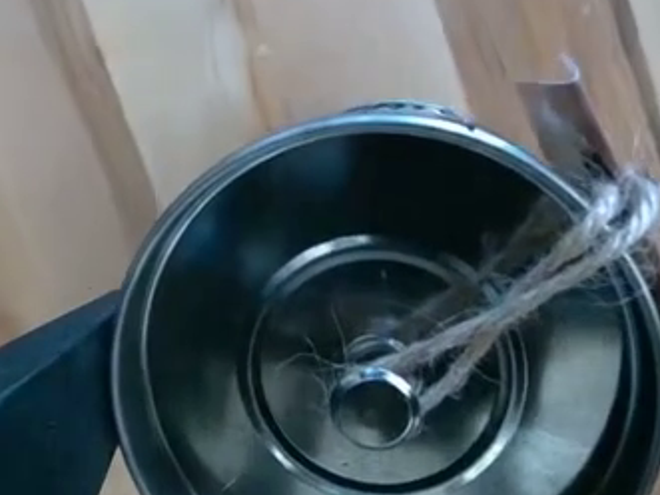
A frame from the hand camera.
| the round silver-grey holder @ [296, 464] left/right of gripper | Left. |
